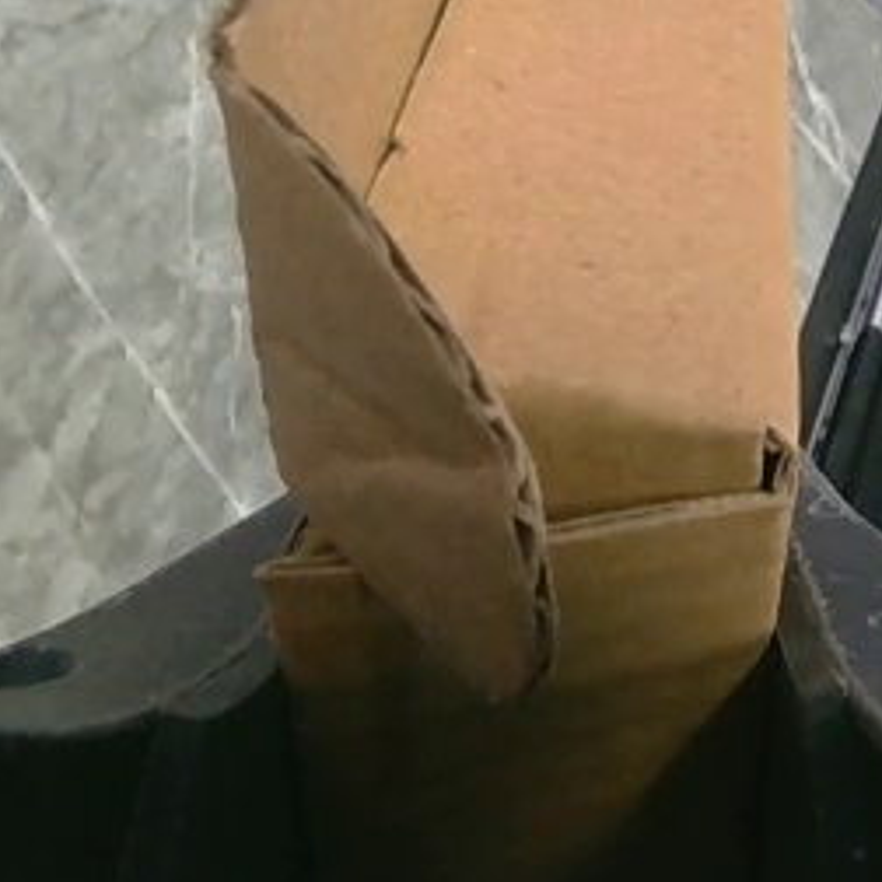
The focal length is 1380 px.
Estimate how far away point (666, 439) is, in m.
0.080
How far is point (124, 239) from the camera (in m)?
0.430
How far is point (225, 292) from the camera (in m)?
0.443
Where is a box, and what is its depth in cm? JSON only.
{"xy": [498, 47], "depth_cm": 10.7}
